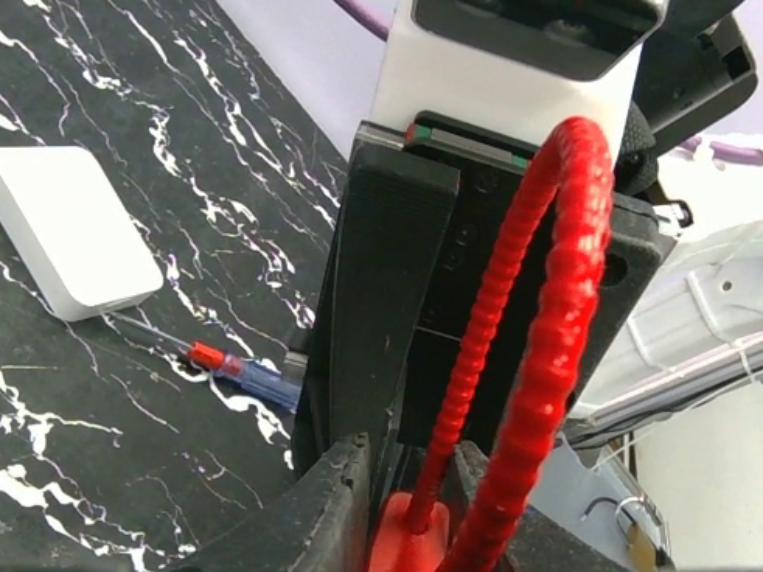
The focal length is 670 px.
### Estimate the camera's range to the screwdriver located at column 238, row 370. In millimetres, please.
It's 468 mm away.

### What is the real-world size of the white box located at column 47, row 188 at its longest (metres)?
Roughly 0.108 m at its longest.

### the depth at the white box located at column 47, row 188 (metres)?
About 0.393 m.

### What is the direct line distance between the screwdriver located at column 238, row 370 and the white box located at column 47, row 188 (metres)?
My estimate is 0.161 m.

